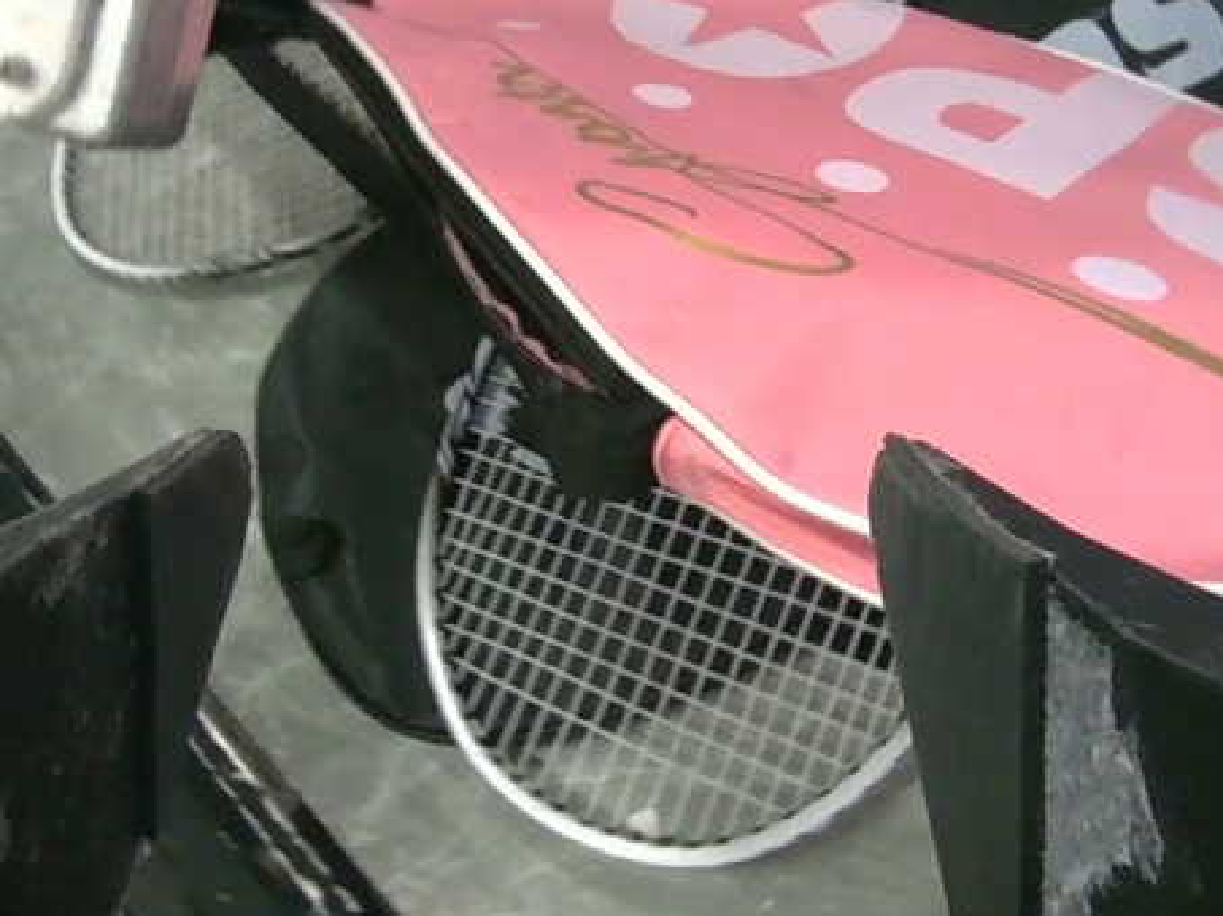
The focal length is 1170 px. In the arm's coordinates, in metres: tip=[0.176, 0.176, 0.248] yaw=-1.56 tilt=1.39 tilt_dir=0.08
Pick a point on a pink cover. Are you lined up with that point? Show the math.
Pink cover: at (951, 241)
Spot straight below the gripper: (836, 750)
Offset right in the picture ≈ 0.053 m
Offset up in the picture ≈ 0.090 m
Picture right, in the arm's axes = (cos(yaw), sin(yaw)) = (cos(-1.56), sin(-1.56)) = (0.011, -1.000)
Picture up, in the arm's axes = (-sin(yaw), cos(yaw)) = (1.000, 0.011)
Move = offset right × picture right + offset up × picture up = 0.053 × (0.011, -1.000) + 0.090 × (1.000, 0.011) = (0.091, -0.052) m
Goal = tip + move = (0.176, 0.176) + (0.091, -0.052) = (0.267, 0.124) m
Length of the move = √(0.091² + (-0.052)²) = 0.105 m
Lined up (within 0.02 m)? 0.105 ≥ 0.02, so no
